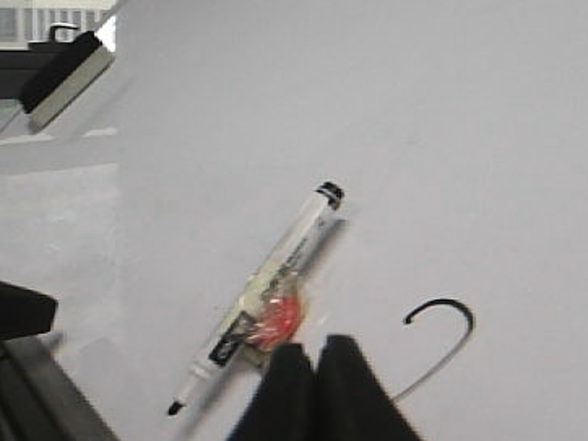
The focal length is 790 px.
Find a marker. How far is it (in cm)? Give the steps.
Location: (298, 244)
Edge pixels: (171, 416), (338, 188)
Apparent size = √((338 - 171)² + (416 - 188)²) = 283 px
Real size ≈ 14.2 cm
Distance = focal length × real size / apparent size = 790 × 14.2 / 283 = 39.6 cm
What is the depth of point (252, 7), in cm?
70.4
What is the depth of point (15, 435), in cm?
54.4
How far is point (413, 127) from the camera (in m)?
0.443
